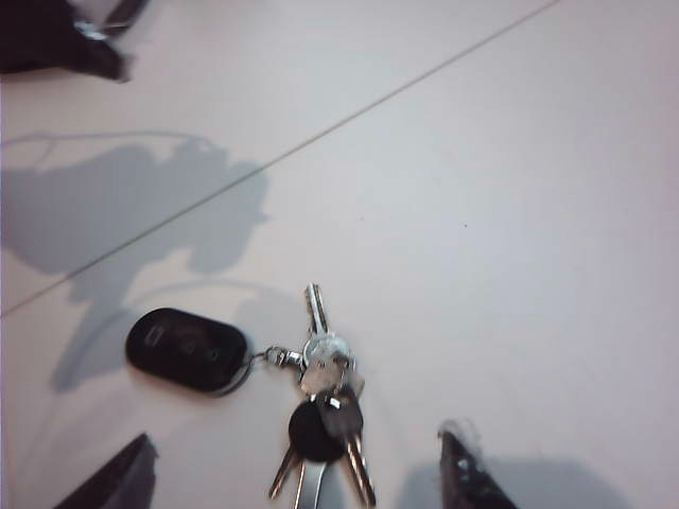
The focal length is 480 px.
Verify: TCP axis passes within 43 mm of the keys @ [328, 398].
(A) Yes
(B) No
B
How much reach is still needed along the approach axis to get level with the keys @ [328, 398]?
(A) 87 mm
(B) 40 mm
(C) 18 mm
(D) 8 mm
A
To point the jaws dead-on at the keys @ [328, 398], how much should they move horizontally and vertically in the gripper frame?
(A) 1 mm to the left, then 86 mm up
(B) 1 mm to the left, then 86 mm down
B
